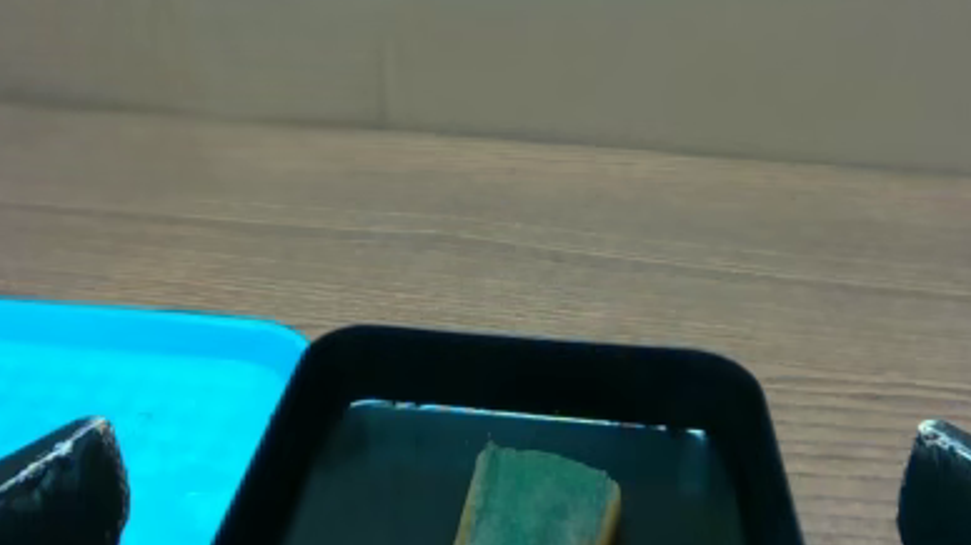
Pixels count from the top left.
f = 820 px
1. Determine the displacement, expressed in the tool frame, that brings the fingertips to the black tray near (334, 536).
left by 0.065 m; down by 0.177 m; forward by 0.143 m
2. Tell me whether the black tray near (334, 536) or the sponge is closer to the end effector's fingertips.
the sponge
